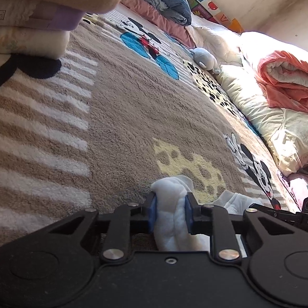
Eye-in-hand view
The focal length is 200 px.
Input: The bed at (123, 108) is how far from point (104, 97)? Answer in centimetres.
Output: Around 2.5 cm.
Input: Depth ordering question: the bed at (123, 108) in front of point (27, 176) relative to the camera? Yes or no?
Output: No.
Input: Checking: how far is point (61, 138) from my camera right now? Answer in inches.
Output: Close to 5.3 in.
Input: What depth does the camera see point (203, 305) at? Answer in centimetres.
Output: About 3.9 cm.
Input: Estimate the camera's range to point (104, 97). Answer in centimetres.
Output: It's about 20.2 cm away.
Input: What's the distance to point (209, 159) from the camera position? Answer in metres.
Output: I'd say 0.292 m.
